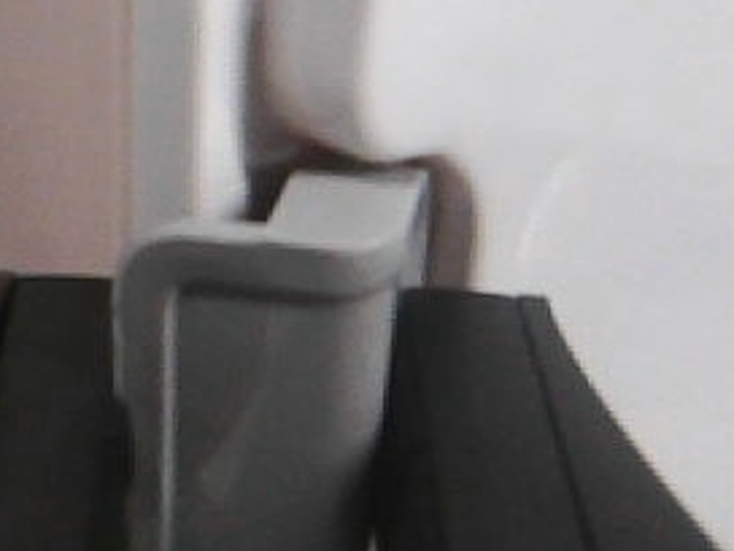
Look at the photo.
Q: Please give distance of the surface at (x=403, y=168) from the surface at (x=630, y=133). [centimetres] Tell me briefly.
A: Between the surface at (x=403, y=168) and the surface at (x=630, y=133), the distance is 3.9 centimetres.
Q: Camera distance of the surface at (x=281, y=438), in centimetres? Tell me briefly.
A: Relative to the camera, the surface at (x=281, y=438) sits at a depth of 10.5 centimetres.
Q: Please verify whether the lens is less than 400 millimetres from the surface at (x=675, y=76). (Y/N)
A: Y.
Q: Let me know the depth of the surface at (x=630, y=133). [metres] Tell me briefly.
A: The surface at (x=630, y=133) is at a depth of 0.148 metres.
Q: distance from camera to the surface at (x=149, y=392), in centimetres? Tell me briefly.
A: The range from the camera to the surface at (x=149, y=392) is 10.3 centimetres.
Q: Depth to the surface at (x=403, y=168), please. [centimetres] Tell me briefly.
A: The surface at (x=403, y=168) sits 11.9 centimetres from the camera.
